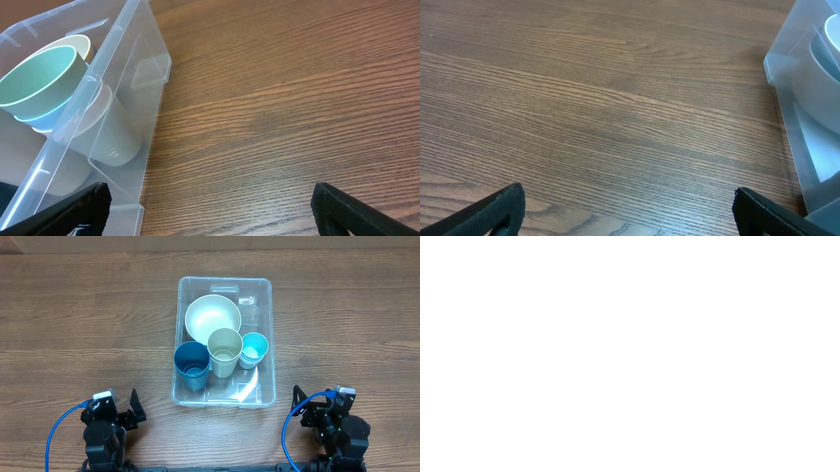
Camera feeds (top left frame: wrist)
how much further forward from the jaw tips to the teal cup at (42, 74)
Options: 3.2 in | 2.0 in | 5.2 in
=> 5.2 in
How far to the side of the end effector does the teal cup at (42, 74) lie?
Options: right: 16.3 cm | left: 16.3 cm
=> left: 16.3 cm
